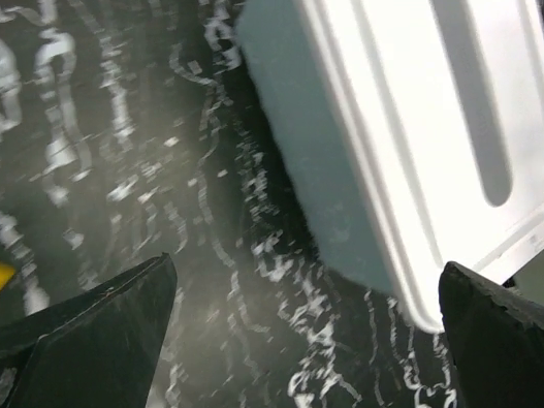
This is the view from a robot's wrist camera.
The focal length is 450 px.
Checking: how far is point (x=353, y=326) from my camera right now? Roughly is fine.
Around 45 cm.
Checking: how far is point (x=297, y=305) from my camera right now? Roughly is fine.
Around 42 cm.
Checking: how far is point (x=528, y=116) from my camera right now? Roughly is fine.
Around 33 cm.
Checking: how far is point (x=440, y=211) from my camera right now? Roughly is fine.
Around 29 cm.
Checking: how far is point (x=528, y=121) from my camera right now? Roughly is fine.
Around 33 cm.
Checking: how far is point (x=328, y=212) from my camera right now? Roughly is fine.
Around 36 cm.
